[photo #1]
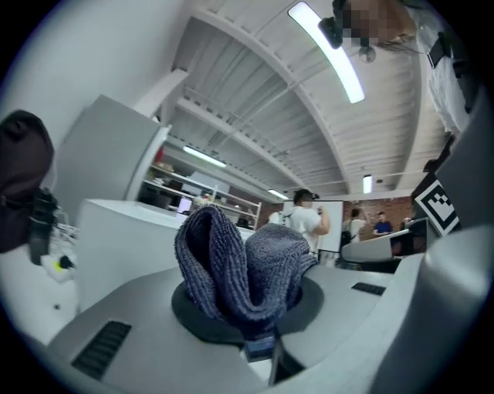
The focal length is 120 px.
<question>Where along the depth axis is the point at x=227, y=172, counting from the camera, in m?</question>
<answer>4.28 m</answer>
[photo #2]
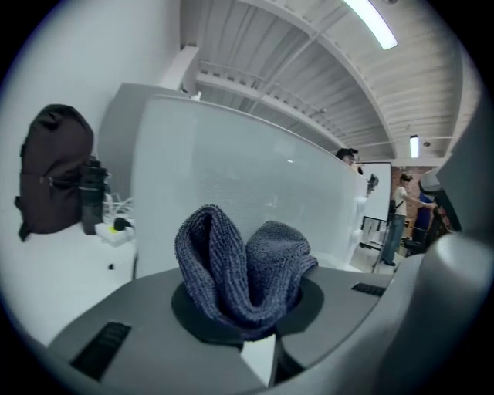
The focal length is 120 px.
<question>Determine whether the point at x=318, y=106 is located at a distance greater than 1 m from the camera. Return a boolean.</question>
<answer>True</answer>
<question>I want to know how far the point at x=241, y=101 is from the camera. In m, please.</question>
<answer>2.24 m</answer>
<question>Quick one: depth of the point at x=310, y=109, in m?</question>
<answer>2.06 m</answer>
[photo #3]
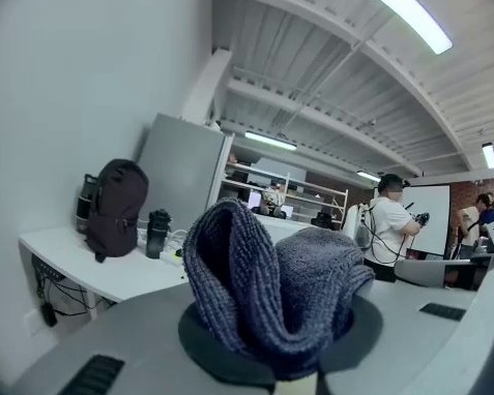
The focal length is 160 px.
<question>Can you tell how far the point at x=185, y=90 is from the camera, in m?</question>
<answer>1.37 m</answer>
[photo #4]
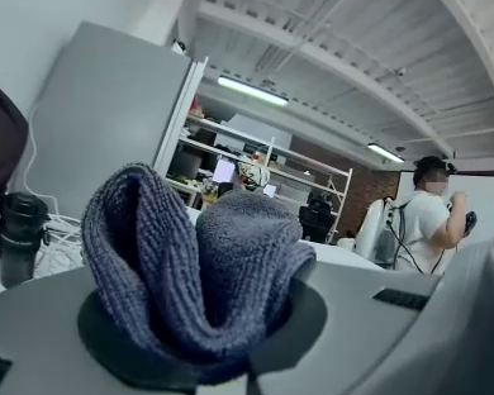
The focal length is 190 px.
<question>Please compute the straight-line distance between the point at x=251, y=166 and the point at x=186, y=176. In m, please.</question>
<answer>1.58 m</answer>
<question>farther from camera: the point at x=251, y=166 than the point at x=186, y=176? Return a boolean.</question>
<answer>False</answer>
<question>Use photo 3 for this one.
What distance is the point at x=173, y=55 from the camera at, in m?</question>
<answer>0.89 m</answer>
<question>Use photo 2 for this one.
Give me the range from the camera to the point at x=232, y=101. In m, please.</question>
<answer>2.29 m</answer>
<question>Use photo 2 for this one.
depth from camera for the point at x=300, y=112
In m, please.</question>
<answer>2.21 m</answer>
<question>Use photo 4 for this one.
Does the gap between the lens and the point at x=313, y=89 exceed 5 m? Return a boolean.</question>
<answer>False</answer>
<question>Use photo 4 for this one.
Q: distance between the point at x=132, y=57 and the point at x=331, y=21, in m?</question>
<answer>2.11 m</answer>
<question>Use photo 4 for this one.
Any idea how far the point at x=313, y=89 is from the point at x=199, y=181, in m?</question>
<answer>2.59 m</answer>
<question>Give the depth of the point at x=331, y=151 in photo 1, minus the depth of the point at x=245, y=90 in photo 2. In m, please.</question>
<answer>0.50 m</answer>
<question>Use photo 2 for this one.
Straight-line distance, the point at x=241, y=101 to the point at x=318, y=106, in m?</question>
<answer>1.69 m</answer>
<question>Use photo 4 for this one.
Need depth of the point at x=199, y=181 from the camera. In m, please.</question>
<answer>3.31 m</answer>
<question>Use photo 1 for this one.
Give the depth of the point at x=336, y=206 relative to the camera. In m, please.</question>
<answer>1.78 m</answer>
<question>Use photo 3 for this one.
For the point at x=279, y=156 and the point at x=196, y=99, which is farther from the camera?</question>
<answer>The point at x=279, y=156</answer>
